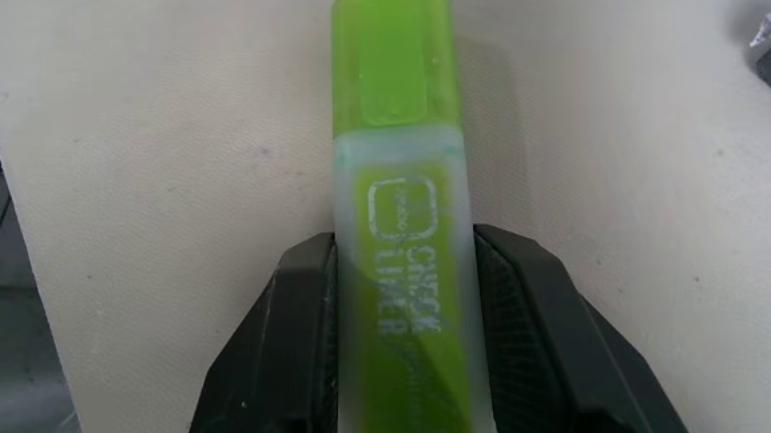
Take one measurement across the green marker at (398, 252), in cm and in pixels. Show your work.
True span ~ 2.2 cm
Opposite edges: (339, 253), (473, 252)
Span in the image = sqrt((473 - 339)**2 + (253 - 252)**2) = 134 px
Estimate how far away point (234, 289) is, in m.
0.105
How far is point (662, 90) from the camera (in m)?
0.112
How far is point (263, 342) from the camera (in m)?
0.065
